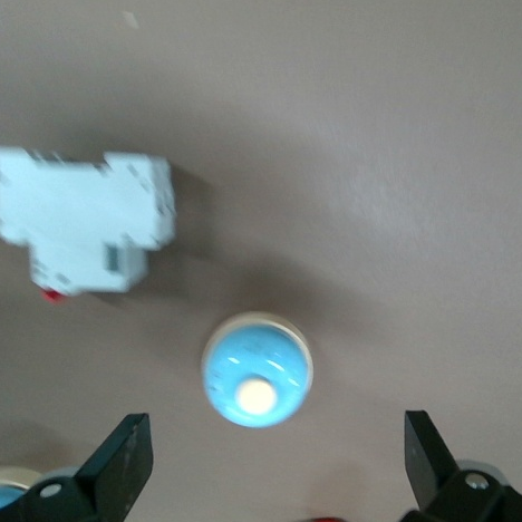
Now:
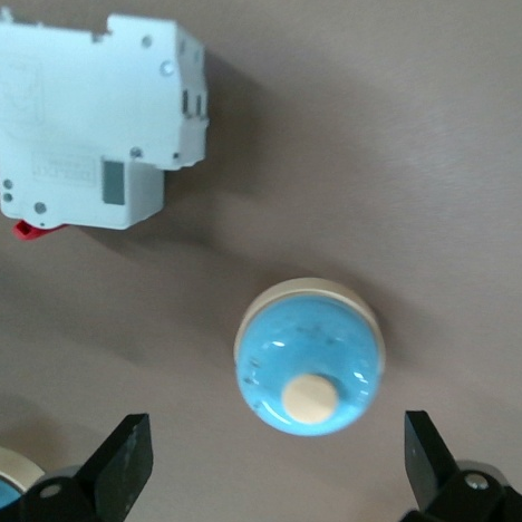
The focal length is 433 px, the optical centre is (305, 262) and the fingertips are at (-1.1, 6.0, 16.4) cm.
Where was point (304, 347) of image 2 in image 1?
[250, 360]
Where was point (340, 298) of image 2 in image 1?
[275, 325]
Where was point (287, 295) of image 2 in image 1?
[237, 325]
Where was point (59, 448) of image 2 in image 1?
[66, 462]
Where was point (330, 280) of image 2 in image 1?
[269, 313]
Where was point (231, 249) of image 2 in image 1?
[198, 297]
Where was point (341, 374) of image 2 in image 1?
[279, 379]
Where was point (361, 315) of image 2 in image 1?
[291, 335]
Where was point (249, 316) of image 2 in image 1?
[212, 343]
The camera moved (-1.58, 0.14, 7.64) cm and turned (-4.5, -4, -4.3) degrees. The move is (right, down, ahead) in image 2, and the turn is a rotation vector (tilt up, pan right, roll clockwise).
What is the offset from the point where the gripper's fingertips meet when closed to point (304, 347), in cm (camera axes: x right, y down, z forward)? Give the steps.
Same point in image 1: (250, 360)
Lens distortion: small
With the camera's turn undone = (250, 360) rotated by (4.5, 4, 4.3) degrees = (275, 321)
Shift in x = 275 - 304 = -29 px
Pixels from centre = 275 - 305 = -30 px
Depth = (focal length * move right - pixels from centre * move ahead) / shift = (433 * (-1.58) - (-30) * 7.64) / (-29) = (-684.14 - (-229.2)) / (-29) = -454.94 / (-29) = 15.7 cm
Right of the camera = (x - centre x) * depth / focal length = (304 - 305) * 15.7 / 433 = 0.0 cm
Down from the camera = (y - centre y) * depth / focal length = (347 - 262) * 15.7 / 433 = 3.1 cm
From the fingertips = (right, down, depth) - fingertips = (0.0, 3.1, 15.7) - (-1.1, 6.0, 16.4) = (1.1, -2.9, -0.7) cm
Between the fingers? no
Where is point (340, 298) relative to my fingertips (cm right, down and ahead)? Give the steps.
Same point in image 1: (275, 325)
Lens distortion: small
With the camera's turn undone = (275, 325) rotated by (4.5, 4, 4.3) degrees = (302, 289)
Shift in x = 302 - 340 = -38 px
Pixels from centre = 302 - 305 = -3 px
Depth = (focal length * move right - pixels from centre * move ahead) / shift = (433 * (-1.58) - (-3) * 7.64) / (-38) = (-684.14 - (-22.92)) / (-38) = -661.22 / (-38) = 17.4 cm
Right of the camera = (x - centre x) * depth / focal length = (340 - 305) * 17.4 / 433 = 1.4 cm
Down from the camera = (y - centre y) * depth / focal length = (298 - 262) * 17.4 / 433 = 1.4 cm
From the fingertips = (right, down, depth) - fingertips = (1.4, 1.4, 17.4) - (-1.1, 6.0, 16.4) = (2.5, -4.6, 1.0) cm
Between the fingers? no
